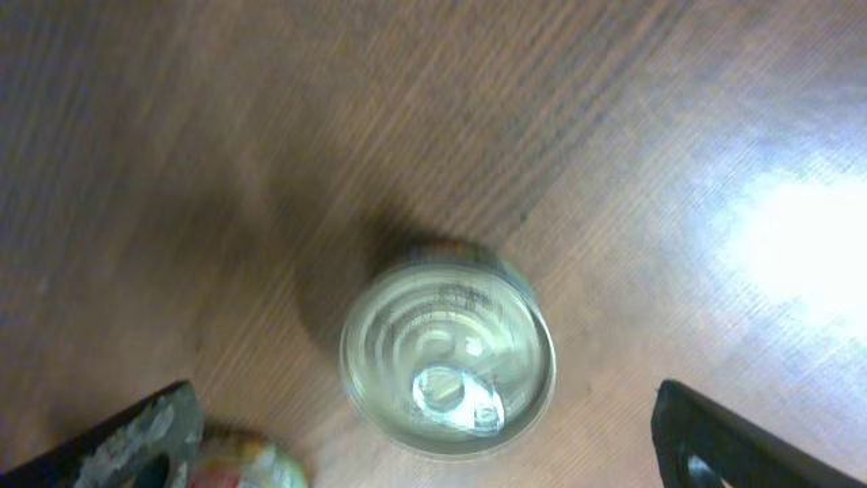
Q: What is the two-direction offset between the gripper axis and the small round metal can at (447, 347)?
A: right by 0.6 centimetres, down by 2.6 centimetres
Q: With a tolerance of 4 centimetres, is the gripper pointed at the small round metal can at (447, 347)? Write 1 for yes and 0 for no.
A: 1
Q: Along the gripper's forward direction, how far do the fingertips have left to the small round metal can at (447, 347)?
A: 5.3 centimetres
